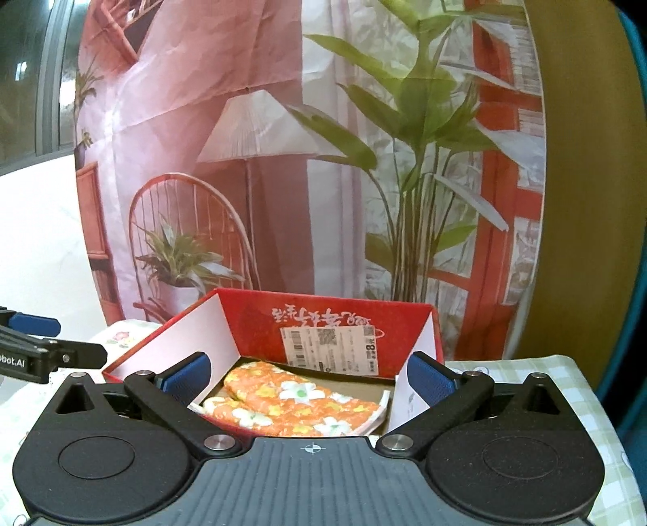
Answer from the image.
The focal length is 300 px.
is the spot at (516, 291) nearer to camera compared to the spot at (115, 261)
(Y/N)
Y
In this picture, how far from the camera is the spot at (191, 342)? Answer in cm. No need to be exact. Leave out the unit.
37
If I'm looking through this camera, how far away is the spot at (302, 126)? Answer in cm. No need to be exact. Leave out the unit.
44
ok so the spot at (63, 344) and the spot at (342, 116), which one is further away from the camera in this shot
spot at (342, 116)
Report the depth value at the spot at (220, 41). Answer in cm. No need to be exact. Leave out the unit.
43
Based on this photo, what's the distance between the spot at (302, 126) and the spot at (191, 342)? Answer in cm. No need to be exact. Leave out the unit.
37
